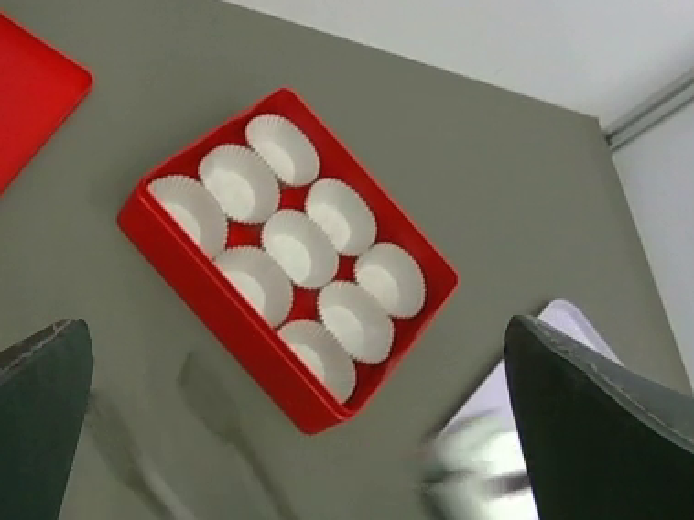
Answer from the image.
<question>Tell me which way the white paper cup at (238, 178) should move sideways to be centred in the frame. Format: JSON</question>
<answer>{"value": "right"}</answer>
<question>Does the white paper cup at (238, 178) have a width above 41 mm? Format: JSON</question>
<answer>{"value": true}</answer>
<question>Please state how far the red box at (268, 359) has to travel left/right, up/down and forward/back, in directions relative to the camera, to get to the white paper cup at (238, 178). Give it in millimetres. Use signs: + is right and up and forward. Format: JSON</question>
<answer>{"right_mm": -29, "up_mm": 148, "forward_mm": 83}</answer>
